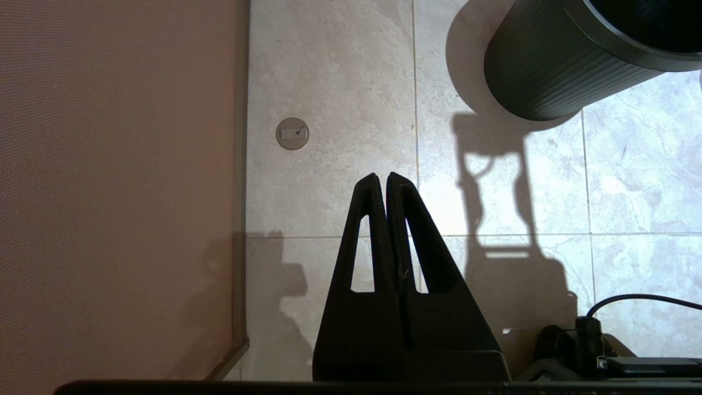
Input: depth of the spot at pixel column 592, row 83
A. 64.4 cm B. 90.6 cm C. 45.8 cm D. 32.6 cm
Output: C. 45.8 cm
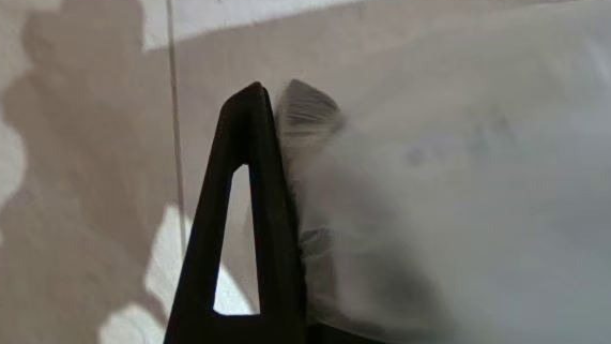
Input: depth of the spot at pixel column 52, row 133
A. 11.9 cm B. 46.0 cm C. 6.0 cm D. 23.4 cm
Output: B. 46.0 cm
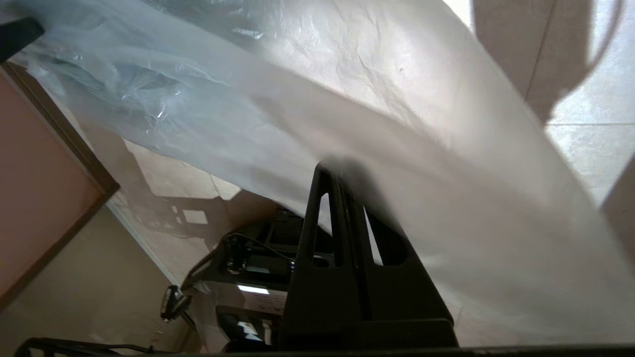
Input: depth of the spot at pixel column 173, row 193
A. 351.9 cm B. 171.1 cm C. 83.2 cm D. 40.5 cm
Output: C. 83.2 cm
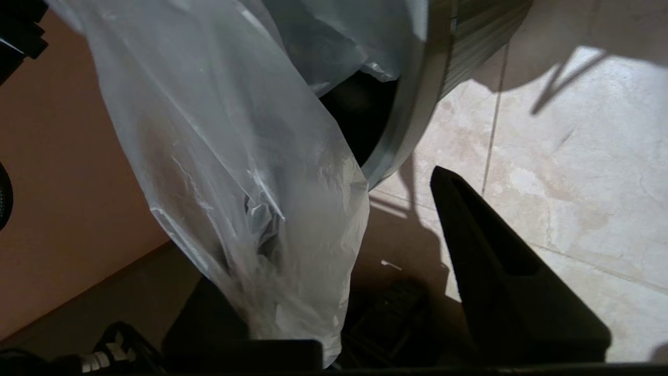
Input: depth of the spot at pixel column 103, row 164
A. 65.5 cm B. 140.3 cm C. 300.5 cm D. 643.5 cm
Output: A. 65.5 cm
